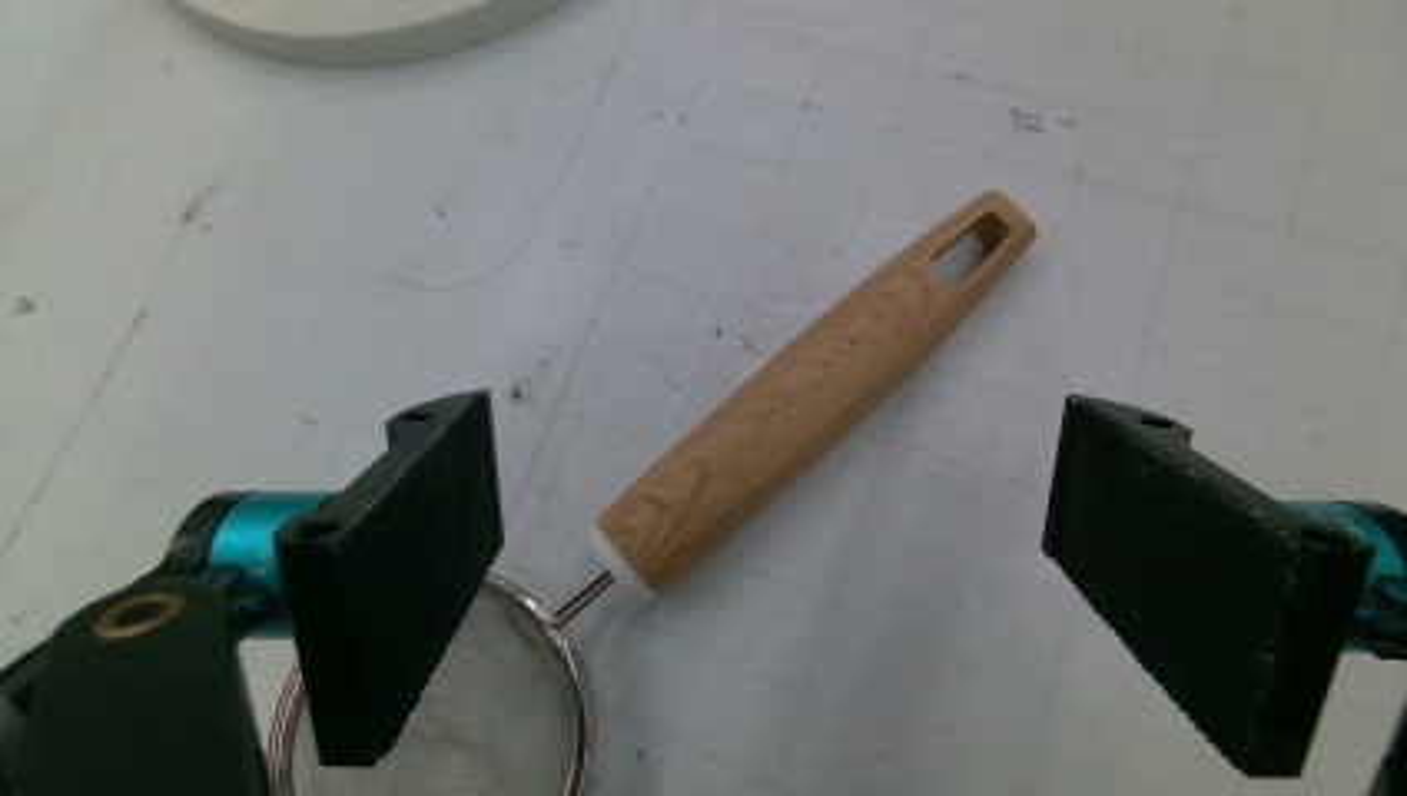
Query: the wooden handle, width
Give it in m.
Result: Somewhere near 0.021 m.
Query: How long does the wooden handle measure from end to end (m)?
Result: I make the wooden handle about 0.120 m.
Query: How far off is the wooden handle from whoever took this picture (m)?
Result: 0.154 m.
